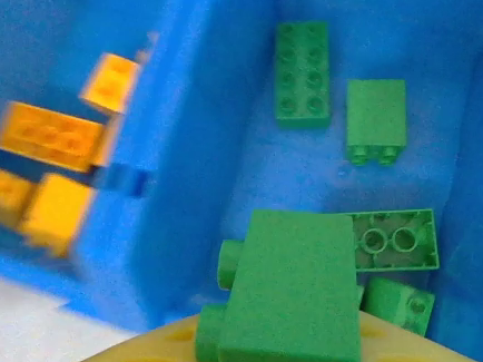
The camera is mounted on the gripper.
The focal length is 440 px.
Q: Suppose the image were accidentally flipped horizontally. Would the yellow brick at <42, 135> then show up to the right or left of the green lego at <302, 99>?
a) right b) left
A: a
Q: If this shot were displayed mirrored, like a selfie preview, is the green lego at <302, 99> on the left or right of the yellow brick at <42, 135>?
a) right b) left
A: b
